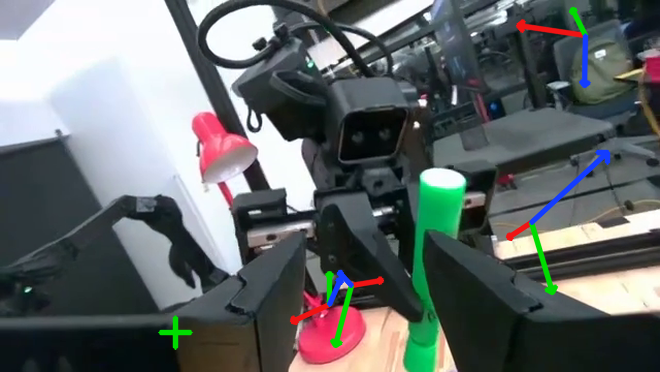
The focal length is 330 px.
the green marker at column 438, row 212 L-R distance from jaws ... Right 3.2 cm
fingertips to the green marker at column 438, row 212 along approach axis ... 3.0 cm
